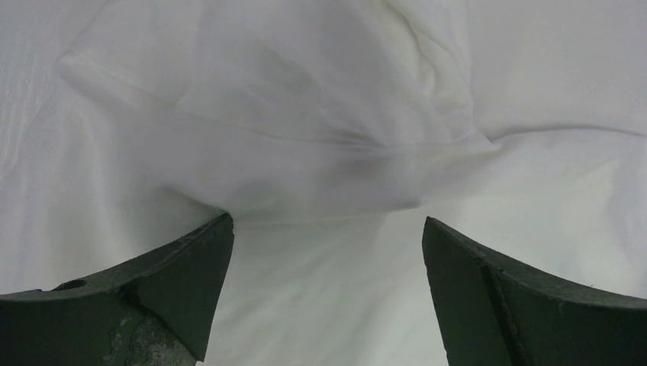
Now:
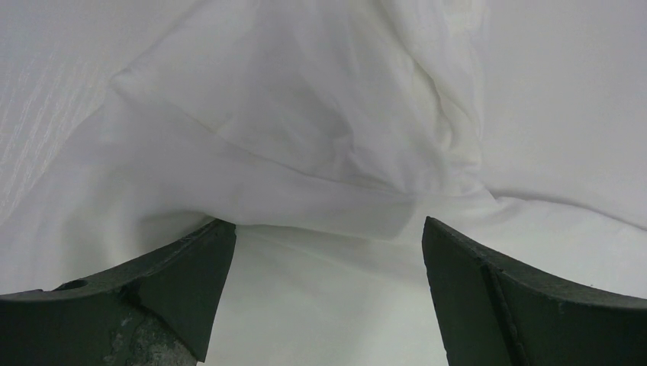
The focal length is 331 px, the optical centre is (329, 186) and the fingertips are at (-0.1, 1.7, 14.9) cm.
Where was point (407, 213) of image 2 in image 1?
[394, 168]
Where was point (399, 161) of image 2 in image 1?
[378, 112]
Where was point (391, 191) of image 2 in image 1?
[372, 145]
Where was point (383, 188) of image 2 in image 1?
[362, 143]
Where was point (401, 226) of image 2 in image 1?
[391, 183]
